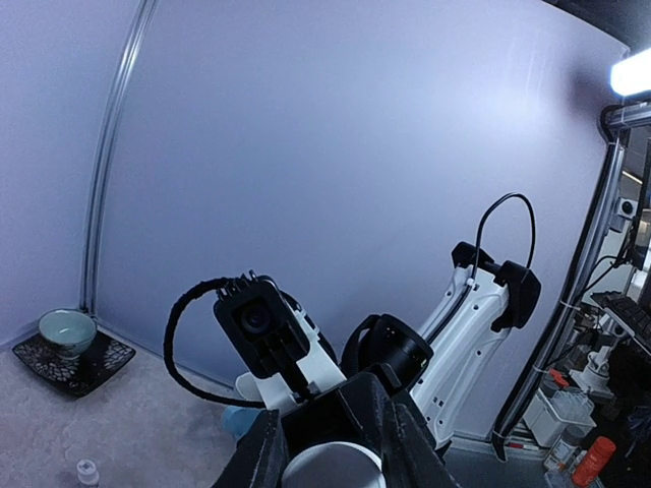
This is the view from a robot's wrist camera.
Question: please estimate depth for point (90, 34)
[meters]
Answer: 0.512

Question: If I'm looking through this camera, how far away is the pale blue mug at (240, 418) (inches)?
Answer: 19.3

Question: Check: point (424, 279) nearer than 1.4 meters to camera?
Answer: yes

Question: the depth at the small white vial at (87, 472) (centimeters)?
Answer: 31.1

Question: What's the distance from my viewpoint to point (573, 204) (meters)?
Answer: 0.568

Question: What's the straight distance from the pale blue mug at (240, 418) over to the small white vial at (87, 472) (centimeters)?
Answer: 24.4

